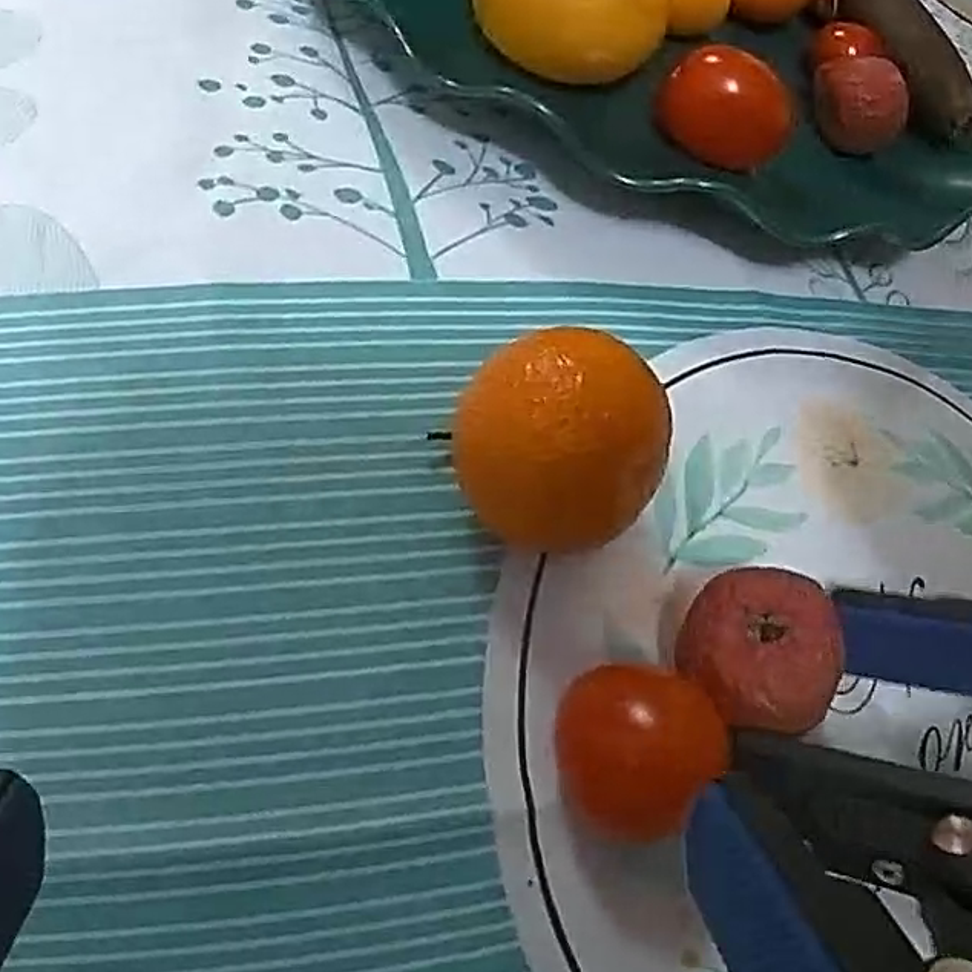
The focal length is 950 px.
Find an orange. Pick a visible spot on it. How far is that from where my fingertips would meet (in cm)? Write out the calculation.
Where the fingertips would meet: at (351, 780), depth: about 13.1 cm
Orange: at (568, 426), depth: about 14.5 cm
Ahead = object depth - fingertip depth = 14.5 - 13.1 = 1.4 cm
Right of the fingertips: about 3.4 cm
Down from the fingertips: about -5.2 cm
Distance = sqrt(ahead^2 + right^2 + down^2) = sqrt(1.4^2 + 3.4^2 + (-5.2)^2) = 6.4 cm
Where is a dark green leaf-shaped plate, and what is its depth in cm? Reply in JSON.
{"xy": [916, 190], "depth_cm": 23.1}
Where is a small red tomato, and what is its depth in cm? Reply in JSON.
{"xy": [721, 100], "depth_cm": 20.7}
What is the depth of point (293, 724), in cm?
15.2
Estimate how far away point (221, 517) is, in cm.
16.5
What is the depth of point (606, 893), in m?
0.15
